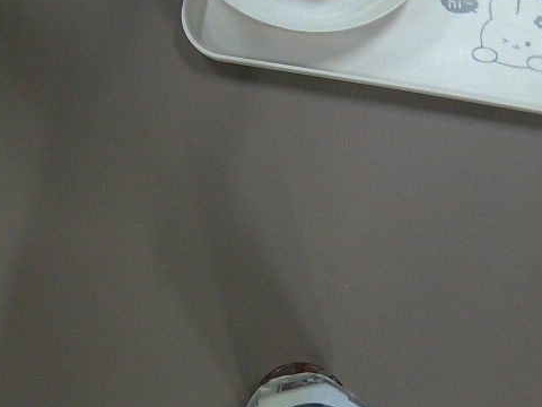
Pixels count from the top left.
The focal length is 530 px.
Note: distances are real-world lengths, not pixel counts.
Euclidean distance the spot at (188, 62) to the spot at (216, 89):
3.0 cm
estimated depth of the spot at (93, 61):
39.6 cm
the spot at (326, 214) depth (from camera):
37.8 cm
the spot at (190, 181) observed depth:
38.2 cm
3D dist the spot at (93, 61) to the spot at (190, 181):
11.7 cm
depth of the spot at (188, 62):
39.5 cm
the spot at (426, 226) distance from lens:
37.7 cm
